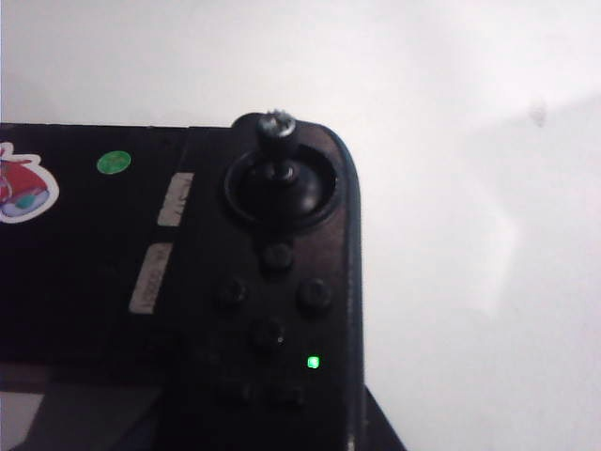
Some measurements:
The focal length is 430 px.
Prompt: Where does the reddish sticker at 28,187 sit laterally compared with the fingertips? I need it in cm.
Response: Maybe 7.4 cm to the left.

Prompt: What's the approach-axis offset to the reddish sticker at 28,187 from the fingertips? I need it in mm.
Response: 50 mm.

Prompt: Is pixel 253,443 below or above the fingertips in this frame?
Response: Pixel 253,443 appears below the fingertips in the frame.

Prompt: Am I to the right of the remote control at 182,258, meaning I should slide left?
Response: Yes.

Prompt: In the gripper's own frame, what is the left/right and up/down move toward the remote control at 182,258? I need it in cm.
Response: Shift 2.0 cm to the left and 2.4 cm up.

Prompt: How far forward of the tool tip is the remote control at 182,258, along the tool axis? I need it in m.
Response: 0.017 m along the approach axis.

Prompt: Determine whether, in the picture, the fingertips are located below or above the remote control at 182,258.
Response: The fingertips appear below the remote control at 182,258 in the picture.

